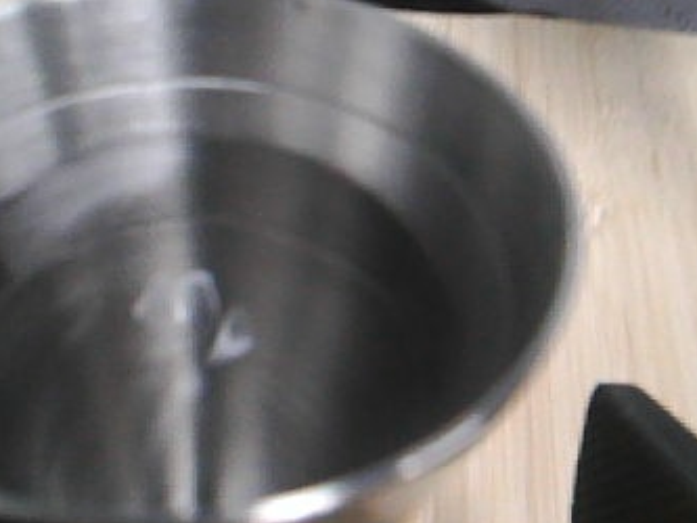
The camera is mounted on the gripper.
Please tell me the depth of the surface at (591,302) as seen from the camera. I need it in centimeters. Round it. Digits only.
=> 22
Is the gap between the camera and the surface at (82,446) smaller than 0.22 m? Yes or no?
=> Yes.
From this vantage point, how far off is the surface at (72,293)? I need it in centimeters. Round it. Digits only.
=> 10
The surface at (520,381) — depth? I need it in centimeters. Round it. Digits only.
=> 7
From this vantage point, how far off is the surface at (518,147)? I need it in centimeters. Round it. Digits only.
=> 8
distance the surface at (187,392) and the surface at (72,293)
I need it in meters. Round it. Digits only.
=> 0.02
